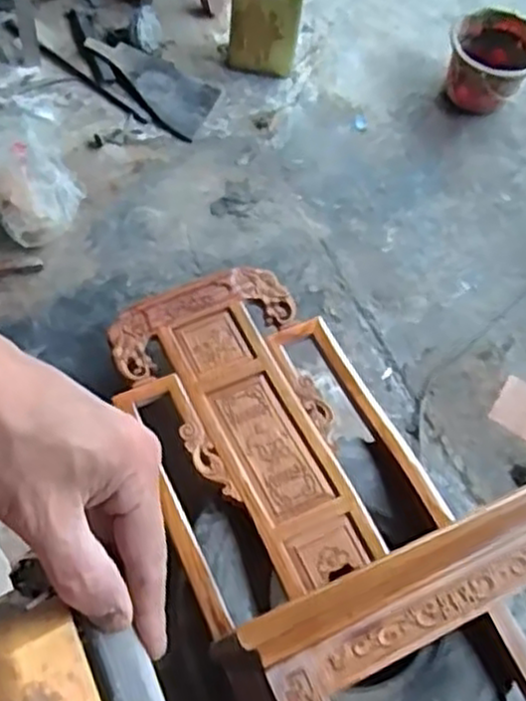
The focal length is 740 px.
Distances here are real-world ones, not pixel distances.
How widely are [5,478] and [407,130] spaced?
1622mm

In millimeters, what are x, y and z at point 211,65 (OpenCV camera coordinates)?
(-127, -701, 1766)

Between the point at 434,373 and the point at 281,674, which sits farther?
the point at 434,373

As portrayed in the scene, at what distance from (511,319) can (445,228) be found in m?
0.238

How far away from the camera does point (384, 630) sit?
780 millimetres

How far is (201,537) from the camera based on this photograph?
47.12 inches

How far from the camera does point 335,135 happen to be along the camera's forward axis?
1.721 metres

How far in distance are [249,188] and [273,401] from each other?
55.7 cm

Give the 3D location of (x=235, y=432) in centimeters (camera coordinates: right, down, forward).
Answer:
(-4.8, 13.4, 125.3)

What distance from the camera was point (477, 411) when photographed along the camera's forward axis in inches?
58.05

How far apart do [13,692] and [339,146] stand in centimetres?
156.8

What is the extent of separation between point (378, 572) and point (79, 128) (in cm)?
124.0

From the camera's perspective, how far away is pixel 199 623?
1141mm

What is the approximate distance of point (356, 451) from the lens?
1.280 m

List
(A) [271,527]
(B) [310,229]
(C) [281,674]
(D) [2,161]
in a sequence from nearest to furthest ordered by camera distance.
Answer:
(C) [281,674], (A) [271,527], (D) [2,161], (B) [310,229]

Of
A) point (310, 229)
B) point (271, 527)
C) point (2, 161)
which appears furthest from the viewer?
point (310, 229)

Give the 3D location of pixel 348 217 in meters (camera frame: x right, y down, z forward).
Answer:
(0.187, -0.296, 1.635)

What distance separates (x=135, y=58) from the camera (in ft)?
5.513

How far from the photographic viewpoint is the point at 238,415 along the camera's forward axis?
1268mm

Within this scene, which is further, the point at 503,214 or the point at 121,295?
the point at 503,214

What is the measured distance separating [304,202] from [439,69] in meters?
0.485

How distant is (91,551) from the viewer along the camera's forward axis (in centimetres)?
30.6

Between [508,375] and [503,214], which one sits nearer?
[508,375]
